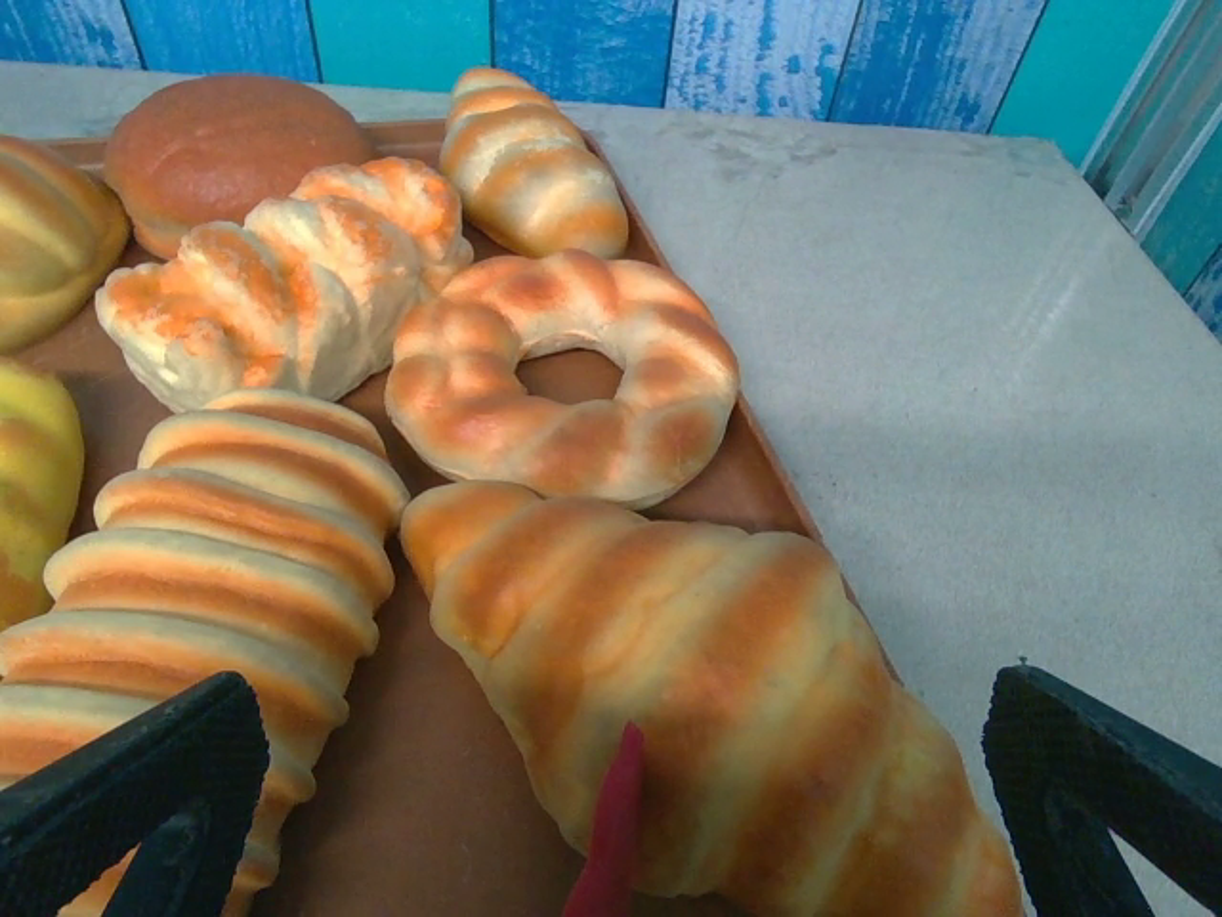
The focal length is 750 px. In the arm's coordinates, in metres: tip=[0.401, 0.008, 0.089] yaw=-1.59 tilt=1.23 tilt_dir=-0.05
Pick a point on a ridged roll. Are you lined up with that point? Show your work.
Ridged roll: at (218, 574)
Where the gripper would land if lowered vertically: (605, 798)
Gap right in the picture ≈ -0.078 m
Gap up in the picture ≈ 0.042 m
Picture right, in the arm's axes = (cos(yaw), sin(yaw)) = (cos(-1.59), sin(-1.59)) = (-0.019, -1.000)
Picture up, in the arm's axes = (-sin(yaw), cos(yaw)) = (1.000, -0.019)
Move = gap right × picture right + gap up × picture up = -0.078 × (-0.019, -1.000) + 0.042 × (1.000, -0.019) = (0.043, 0.077) m
Target = tip + move = (0.401, 0.008) + (0.043, 0.077) = (0.444, 0.085) m
Distance to move = √(0.043² + 0.077²) = 0.088 m
Lined up (within 0.02 m)? 0.088 ≥ 0.02, so no
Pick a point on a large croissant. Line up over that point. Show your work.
Large croissant: at (726, 698)
Where the gripper would land if lowered vertically: (605, 798)
Gap right in the picture ≈ 0.021 m
Gap up in the picture ≈ 0.017 m
Picture right, in the arm's axes = (cos(yaw), sin(yaw)) = (cos(-1.59), sin(-1.59)) = (-0.019, -1.000)
Picture up, in the arm's axes = (-sin(yaw), cos(yaw)) = (1.000, -0.019)
Move = gap right × picture right + gap up × picture up = 0.021 × (-0.019, -1.000) + 0.017 × (1.000, -0.019) = (0.017, -0.021) m
Target = tip + move = (0.401, 0.008) + (0.017, -0.021) = (0.418, -0.013) m
Distance to move = √(0.017² + (-0.021)²) = 0.027 m
Lined up before moving (within 0.02 m)? 0.027 ≥ 0.02, so no
